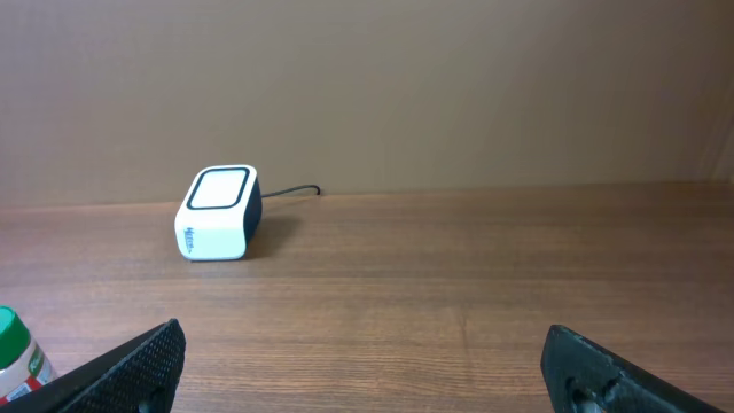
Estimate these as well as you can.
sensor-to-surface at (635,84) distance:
53.1 cm
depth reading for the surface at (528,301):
37.0 cm
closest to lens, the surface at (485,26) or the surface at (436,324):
the surface at (436,324)
